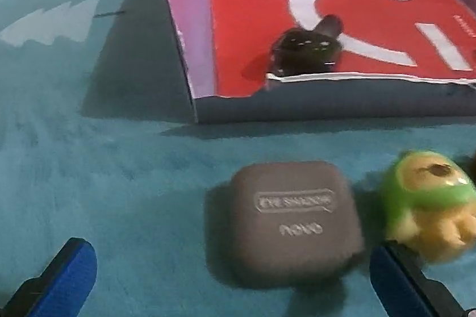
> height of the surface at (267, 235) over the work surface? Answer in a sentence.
Its height is 17 mm.
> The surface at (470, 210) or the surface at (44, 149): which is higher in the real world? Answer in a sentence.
The surface at (470, 210) is higher.
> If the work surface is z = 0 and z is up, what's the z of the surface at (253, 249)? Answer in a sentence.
Its height is 16 mm.
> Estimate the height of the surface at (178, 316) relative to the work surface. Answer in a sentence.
It's 0 mm up.
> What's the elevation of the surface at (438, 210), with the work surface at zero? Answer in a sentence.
Its height is 29 mm.
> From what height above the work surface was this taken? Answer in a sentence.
The camera is at 127 mm.
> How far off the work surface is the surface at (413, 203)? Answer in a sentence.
It's 26 mm up.
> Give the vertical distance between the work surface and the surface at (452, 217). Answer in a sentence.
It's 30 mm up.
